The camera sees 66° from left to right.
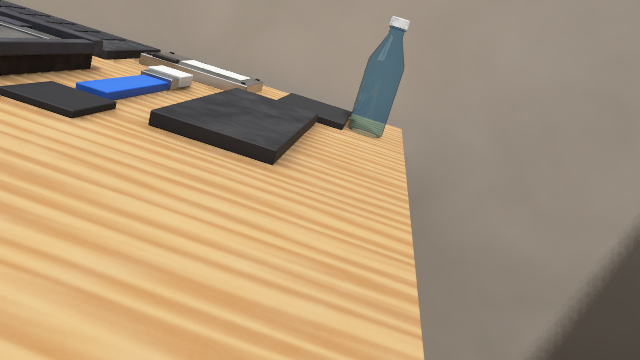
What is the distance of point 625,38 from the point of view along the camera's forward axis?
110.0 cm

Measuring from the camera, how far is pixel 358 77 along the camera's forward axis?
1.21m

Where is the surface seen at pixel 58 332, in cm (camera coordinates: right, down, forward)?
(-12.5, 7.3, 23.7)

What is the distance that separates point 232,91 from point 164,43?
49.4cm

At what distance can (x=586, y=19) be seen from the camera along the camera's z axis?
3.615 ft

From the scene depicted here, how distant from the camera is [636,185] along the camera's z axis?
1.18 m

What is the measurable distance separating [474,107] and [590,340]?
2.263 ft

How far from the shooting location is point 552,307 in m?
1.28

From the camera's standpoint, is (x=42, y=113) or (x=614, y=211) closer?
(x=42, y=113)

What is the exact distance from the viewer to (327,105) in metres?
1.07

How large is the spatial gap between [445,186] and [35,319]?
1101 millimetres

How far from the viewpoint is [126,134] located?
21.38 inches

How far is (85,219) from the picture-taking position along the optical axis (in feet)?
1.13

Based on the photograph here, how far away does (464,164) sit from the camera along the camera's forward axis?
1.22m

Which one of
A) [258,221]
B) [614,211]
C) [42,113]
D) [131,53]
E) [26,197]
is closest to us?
[26,197]

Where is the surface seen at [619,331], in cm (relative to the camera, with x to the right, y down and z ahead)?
(77.1, 39.0, 127.6)

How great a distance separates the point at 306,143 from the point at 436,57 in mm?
565

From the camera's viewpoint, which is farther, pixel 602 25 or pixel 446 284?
pixel 446 284

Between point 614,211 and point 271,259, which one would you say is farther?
point 614,211

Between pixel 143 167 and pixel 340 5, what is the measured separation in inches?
32.87

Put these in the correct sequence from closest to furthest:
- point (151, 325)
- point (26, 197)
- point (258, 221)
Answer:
point (151, 325) < point (26, 197) < point (258, 221)

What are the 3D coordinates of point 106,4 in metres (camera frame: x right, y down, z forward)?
(-0.537, -0.441, 1.246)

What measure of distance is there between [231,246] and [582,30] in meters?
1.06
